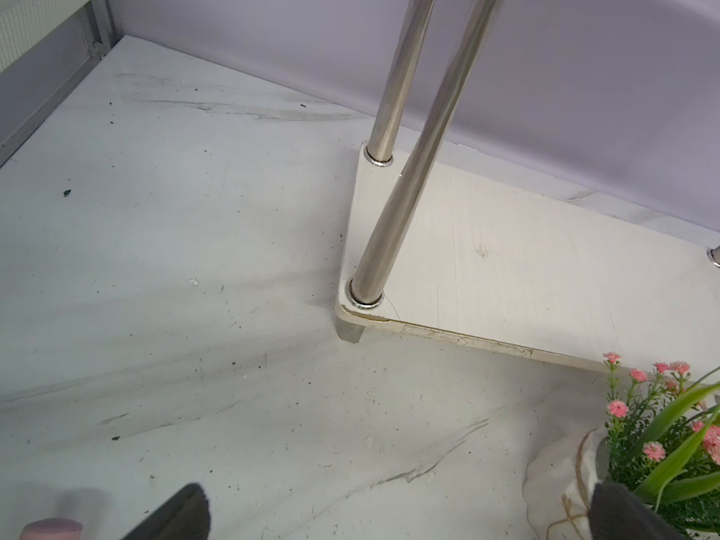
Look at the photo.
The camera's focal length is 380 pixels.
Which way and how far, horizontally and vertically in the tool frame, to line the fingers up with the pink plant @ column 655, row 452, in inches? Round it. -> Right: 6 inches / down: 3 inches.
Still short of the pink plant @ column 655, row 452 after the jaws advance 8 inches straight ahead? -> No.
